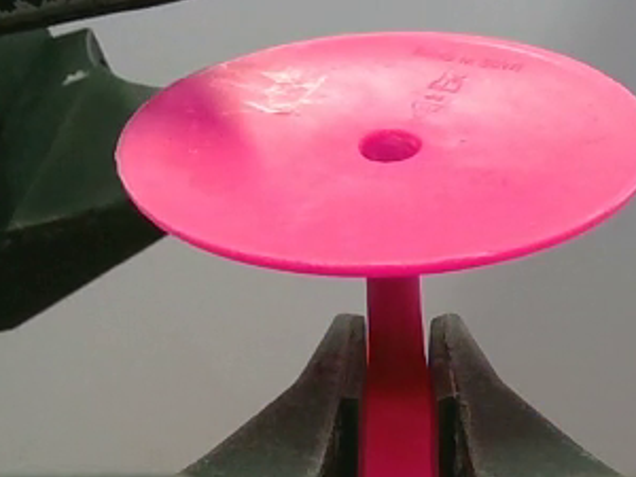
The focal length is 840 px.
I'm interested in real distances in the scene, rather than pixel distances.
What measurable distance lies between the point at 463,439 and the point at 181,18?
1.829ft

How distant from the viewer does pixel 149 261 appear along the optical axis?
2.071ft

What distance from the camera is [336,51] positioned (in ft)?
0.49

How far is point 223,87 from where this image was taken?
14.3 cm

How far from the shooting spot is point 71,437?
65.4 cm

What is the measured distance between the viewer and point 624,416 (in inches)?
30.08

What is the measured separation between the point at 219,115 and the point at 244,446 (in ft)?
0.20

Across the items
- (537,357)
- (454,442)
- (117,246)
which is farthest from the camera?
(537,357)

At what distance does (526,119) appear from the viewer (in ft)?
0.41

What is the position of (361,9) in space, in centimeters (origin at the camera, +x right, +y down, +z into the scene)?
(3.3, -17.1, 62.4)

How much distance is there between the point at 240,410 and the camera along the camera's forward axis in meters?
0.68

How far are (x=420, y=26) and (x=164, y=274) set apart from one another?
0.27m

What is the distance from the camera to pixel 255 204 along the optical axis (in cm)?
11.5

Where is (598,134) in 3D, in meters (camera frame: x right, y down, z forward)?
(0.041, -0.015, 0.119)

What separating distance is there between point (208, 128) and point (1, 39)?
0.10 meters

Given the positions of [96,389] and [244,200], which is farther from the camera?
[96,389]

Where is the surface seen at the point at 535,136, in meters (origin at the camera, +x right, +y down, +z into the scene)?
(0.032, -0.015, 0.122)

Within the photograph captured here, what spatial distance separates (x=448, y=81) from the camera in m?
0.14

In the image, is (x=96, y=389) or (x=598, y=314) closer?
(x=96, y=389)

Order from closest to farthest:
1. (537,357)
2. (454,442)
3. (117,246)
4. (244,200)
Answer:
(454,442) → (244,200) → (117,246) → (537,357)

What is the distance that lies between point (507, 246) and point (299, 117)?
4.6 centimetres

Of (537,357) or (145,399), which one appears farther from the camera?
(537,357)

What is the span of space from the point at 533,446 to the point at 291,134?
64mm
